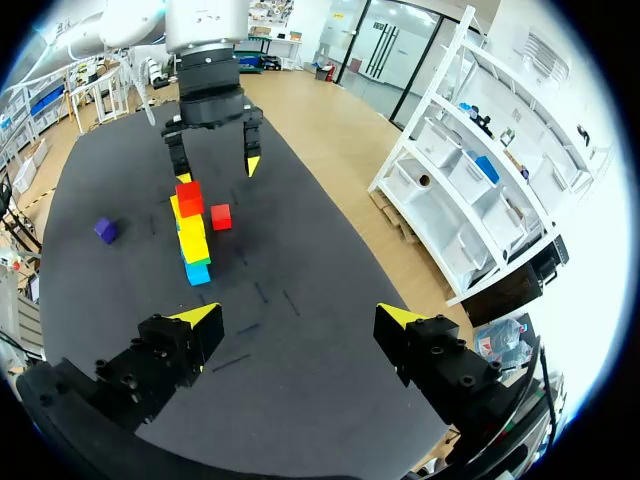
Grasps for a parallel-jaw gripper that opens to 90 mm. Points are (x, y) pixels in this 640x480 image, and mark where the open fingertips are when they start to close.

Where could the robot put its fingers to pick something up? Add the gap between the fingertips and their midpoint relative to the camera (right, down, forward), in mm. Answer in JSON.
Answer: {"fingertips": [[169, 226], [213, 216]], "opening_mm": 59, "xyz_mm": [-140, -14, 231]}

